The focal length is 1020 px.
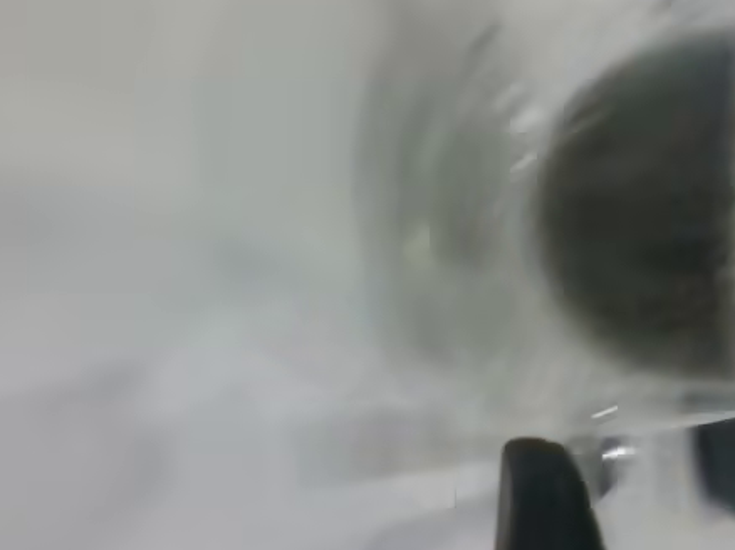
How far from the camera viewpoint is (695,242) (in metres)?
0.20

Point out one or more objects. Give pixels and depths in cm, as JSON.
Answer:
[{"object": "coffee cup", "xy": [643, 217], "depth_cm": 20.7}]

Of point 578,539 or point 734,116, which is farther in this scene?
point 734,116

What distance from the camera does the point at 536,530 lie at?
10.1cm

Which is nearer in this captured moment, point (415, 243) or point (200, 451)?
point (200, 451)

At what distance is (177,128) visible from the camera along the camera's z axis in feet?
0.60

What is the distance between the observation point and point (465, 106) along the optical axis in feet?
0.89

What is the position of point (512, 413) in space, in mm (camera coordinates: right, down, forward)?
(41, 39, 289)

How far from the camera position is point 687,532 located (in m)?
0.41

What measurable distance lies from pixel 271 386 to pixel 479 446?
0.09 metres

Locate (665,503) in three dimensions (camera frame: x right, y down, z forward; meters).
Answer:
(0.112, 0.086, 0.389)

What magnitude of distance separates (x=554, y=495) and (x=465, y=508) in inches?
6.45

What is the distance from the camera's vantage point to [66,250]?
0.531 ft

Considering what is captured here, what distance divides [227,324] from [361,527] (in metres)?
0.07

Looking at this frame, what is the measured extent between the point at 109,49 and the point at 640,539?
0.905 feet

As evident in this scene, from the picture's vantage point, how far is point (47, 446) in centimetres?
16.0

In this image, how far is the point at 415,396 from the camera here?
248 mm

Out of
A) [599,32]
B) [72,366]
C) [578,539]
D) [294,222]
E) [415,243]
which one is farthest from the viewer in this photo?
[599,32]
